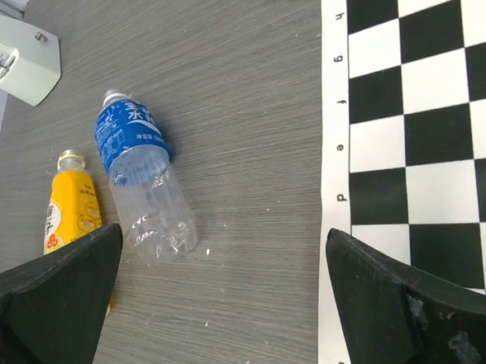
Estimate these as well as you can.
Which is closer to the hand's fingertips, the bottle at (x=157, y=218) or the blue label? Answer in a sentence. -> Of the bottle at (x=157, y=218) and the blue label, the one the claw is nearest to is the bottle.
